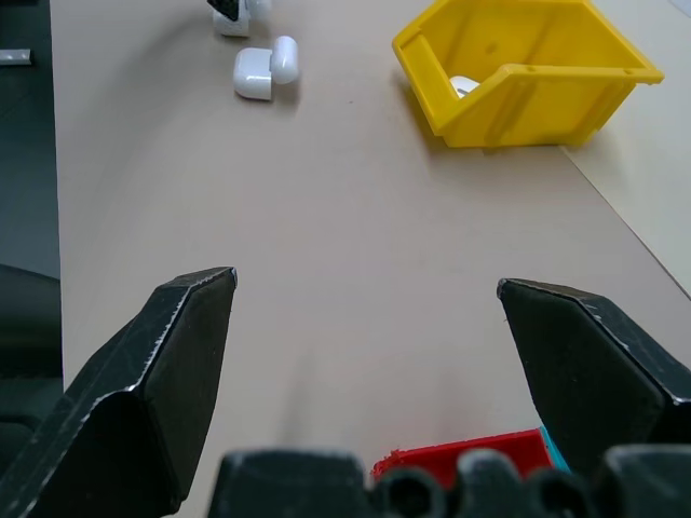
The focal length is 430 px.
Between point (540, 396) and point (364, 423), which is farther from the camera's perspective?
point (364, 423)

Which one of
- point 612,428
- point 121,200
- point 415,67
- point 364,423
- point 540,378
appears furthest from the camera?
point 415,67

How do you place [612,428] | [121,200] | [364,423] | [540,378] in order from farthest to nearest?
[121,200]
[364,423]
[540,378]
[612,428]

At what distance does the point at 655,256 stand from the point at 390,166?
193mm

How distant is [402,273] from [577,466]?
17.7 centimetres

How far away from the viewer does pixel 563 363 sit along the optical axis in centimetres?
7.6

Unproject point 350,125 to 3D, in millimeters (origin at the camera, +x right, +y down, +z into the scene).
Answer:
(7, -97, 314)

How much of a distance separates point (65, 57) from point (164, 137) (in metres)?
0.11

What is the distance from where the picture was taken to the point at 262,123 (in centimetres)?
30.1

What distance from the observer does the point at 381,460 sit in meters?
0.19

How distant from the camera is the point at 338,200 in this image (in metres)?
0.27

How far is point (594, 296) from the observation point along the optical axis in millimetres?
75

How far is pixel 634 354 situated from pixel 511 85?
0.25m

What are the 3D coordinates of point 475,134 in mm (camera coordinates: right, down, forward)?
(96, -88, 303)

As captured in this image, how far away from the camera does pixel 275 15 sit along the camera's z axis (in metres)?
0.38

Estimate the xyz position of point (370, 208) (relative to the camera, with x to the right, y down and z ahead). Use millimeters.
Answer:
(19, -31, 272)

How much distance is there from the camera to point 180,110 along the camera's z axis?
0.969ft

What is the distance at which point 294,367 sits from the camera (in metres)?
0.21

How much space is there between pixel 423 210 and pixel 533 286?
192mm

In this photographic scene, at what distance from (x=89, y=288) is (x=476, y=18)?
1.074 ft

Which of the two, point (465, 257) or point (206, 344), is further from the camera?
point (465, 257)

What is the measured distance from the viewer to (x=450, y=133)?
11.66 inches

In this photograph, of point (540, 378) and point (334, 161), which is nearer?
point (540, 378)
